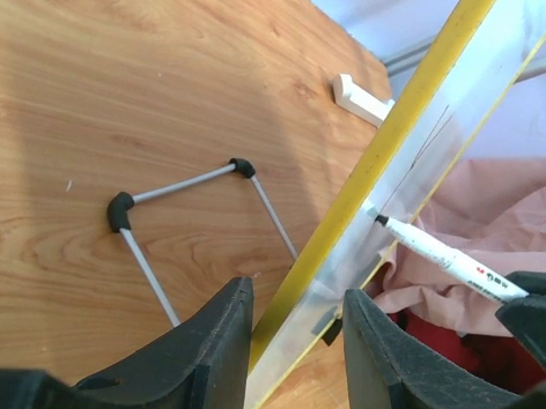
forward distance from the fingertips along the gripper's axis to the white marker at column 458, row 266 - 3.0 cm.
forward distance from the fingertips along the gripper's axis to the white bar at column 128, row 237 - 9.6 cm.
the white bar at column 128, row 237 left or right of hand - Left.
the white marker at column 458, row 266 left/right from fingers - Right 6.0 cm.
